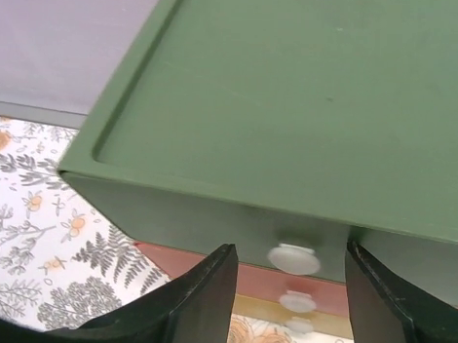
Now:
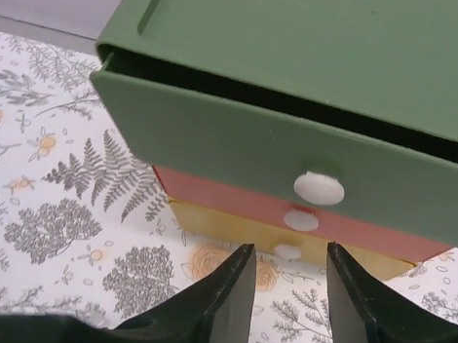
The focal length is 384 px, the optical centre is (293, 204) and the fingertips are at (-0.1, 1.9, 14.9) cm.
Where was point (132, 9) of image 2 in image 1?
[87, 137]
